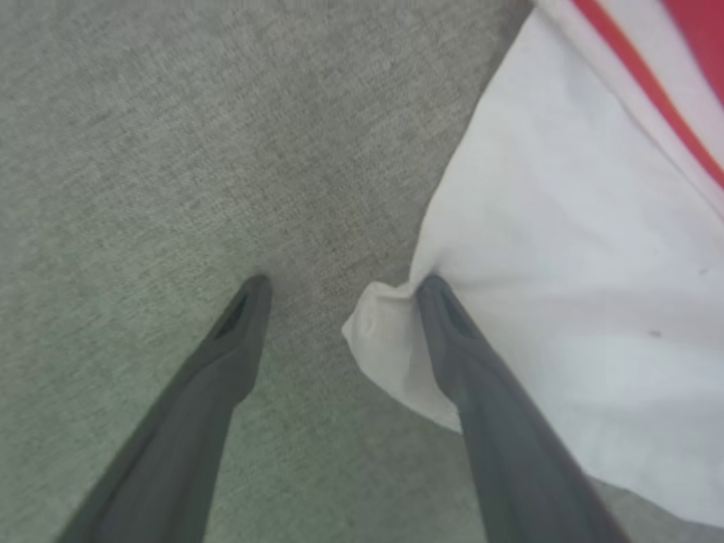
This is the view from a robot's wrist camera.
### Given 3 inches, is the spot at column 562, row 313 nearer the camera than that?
no

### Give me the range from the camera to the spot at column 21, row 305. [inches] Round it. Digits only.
4

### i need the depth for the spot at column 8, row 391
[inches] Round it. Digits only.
4

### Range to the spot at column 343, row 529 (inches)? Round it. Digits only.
4

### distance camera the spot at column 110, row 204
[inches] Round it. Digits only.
4

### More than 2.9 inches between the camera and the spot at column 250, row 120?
yes

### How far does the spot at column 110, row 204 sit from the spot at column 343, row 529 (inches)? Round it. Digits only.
4

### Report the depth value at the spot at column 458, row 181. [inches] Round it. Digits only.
4

